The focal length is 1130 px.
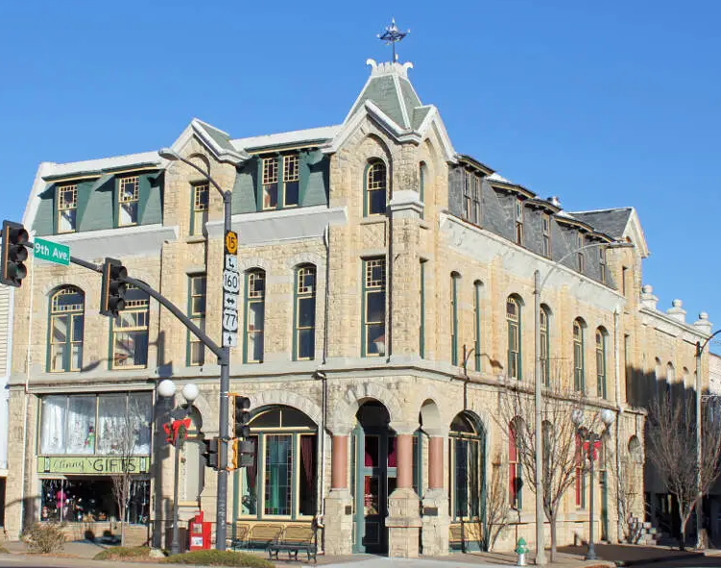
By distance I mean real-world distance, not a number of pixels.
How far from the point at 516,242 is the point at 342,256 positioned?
8960 millimetres

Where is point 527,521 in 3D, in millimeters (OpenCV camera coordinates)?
(5702, 8094, 38630)

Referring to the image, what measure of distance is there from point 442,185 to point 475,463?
30.1 feet

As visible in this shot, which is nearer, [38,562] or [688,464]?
[38,562]

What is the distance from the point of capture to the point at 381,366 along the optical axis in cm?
3262

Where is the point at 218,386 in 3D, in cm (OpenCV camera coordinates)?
(-444, 321, 3535)

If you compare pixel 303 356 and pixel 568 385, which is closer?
pixel 303 356

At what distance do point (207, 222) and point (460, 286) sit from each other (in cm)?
841

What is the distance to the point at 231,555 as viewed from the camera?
2607 centimetres

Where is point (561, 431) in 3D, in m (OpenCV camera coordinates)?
(6.17, 4.52, 34.83)

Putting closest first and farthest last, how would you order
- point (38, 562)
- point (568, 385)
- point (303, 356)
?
point (38, 562) < point (303, 356) < point (568, 385)

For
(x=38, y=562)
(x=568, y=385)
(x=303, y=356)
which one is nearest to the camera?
(x=38, y=562)

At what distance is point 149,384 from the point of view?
36905mm

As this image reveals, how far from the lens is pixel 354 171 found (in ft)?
113

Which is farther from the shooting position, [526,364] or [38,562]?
[526,364]

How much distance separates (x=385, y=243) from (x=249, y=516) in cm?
938

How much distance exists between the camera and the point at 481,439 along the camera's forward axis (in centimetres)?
3713

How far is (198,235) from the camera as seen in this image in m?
37.0

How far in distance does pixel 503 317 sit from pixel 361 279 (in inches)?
268

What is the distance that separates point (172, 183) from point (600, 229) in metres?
21.1

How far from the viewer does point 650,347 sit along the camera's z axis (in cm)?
5158

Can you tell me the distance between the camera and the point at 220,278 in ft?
118

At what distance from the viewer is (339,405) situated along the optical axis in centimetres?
3327
